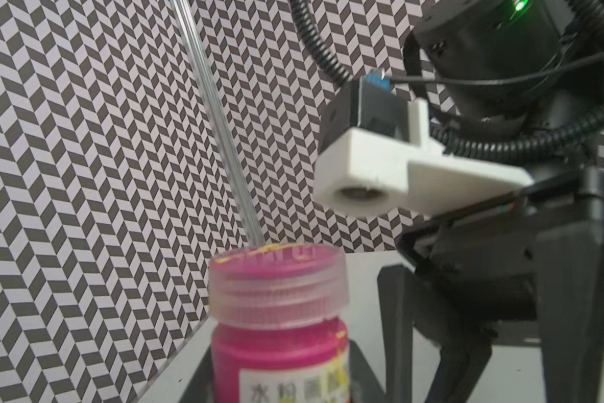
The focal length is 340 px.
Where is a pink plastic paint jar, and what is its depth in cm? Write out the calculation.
Position in the image: (267, 277)
Edges: (212, 343), (348, 341)
Size in pixels = sqrt((348 - 212)**2 + (343 - 341)**2) = 136 px
Physical size ~ 3.0 cm
Distance = focal length * physical size / size in pixels = 340 * 3.0 / 136 = 7.5 cm
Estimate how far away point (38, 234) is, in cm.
47.7
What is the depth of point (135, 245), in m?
0.603
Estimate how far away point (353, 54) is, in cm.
68.1
